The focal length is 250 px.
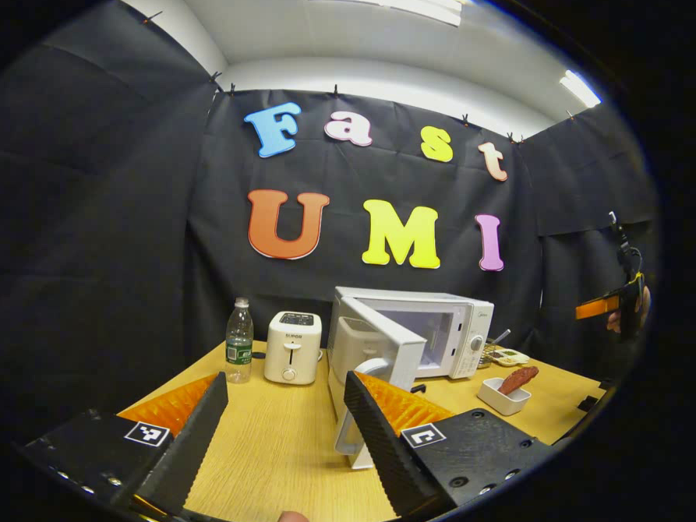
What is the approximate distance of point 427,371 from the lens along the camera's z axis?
1.777 ft

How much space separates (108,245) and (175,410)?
0.702 m

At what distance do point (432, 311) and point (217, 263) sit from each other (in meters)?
0.723

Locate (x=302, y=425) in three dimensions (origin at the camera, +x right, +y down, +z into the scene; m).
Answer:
(-0.057, 0.309, 0.326)

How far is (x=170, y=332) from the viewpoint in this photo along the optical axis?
2.235ft

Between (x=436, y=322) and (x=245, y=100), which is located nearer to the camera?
(x=436, y=322)

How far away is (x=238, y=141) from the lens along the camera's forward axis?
34.09 inches

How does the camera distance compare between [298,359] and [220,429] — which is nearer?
[220,429]

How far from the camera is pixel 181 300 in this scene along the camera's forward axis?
73.7cm

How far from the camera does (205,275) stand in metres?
0.803

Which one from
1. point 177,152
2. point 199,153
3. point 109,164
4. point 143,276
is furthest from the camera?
point 199,153

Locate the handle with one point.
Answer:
(341, 446)

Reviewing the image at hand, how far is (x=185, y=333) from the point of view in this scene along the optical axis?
2.488 feet

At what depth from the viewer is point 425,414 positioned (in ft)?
0.307

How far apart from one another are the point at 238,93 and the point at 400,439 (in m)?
1.389

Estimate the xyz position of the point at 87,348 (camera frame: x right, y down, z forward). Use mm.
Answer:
(-696, 283, 353)

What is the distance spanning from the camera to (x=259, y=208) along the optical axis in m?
0.869

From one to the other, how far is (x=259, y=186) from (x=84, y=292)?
752mm
